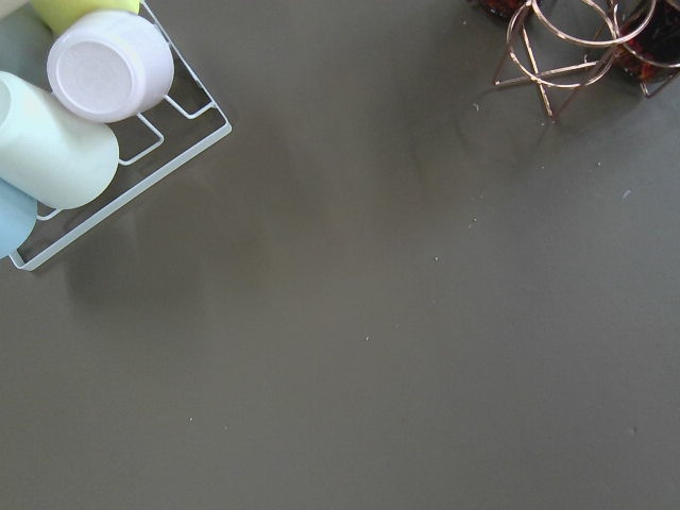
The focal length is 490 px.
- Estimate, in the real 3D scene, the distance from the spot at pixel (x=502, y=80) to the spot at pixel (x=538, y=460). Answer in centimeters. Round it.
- 33 centimeters
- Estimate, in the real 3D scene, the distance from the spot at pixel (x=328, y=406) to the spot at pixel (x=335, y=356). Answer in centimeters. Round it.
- 4 centimeters
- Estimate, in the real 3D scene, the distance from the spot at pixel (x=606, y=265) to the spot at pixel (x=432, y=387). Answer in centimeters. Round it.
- 18 centimeters
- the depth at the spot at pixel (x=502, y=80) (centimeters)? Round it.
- 45 centimeters
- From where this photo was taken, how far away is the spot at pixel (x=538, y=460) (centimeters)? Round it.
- 39 centimeters
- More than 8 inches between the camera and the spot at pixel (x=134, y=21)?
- yes
